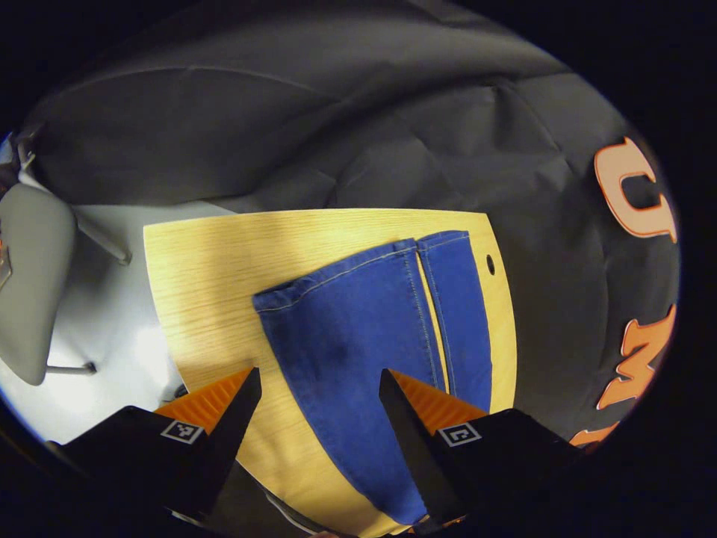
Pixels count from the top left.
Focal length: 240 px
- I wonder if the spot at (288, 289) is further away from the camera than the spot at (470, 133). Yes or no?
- No
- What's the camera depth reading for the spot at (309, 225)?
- I'd say 21.8 centimetres.
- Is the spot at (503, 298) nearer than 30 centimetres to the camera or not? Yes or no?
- No
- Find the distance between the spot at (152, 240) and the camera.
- Somewhere near 12.4 centimetres.
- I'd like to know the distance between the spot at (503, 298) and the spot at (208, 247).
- About 70.0 centimetres, straight-line.
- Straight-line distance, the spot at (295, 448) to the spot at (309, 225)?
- They're about 23.8 centimetres apart.
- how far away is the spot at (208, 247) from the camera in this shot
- Looks like 15.3 centimetres.
